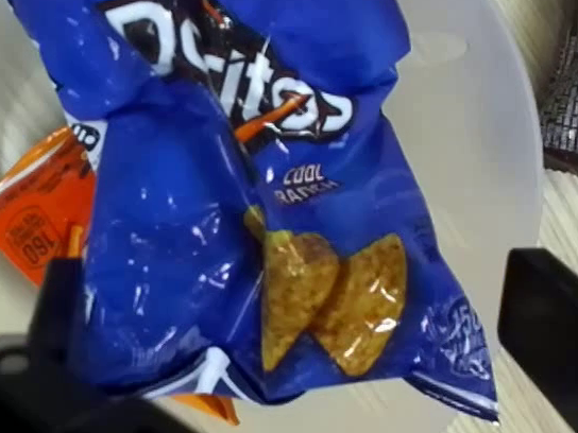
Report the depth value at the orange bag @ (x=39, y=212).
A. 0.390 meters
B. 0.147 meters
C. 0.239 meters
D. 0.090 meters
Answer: C
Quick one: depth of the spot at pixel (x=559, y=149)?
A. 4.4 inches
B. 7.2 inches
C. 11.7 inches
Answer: C
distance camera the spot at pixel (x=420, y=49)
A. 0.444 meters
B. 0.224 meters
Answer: B
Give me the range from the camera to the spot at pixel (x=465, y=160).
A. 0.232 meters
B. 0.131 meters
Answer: A
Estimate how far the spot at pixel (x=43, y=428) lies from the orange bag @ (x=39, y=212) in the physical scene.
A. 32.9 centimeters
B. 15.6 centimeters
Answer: B
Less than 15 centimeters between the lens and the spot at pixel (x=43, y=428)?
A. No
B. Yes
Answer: B
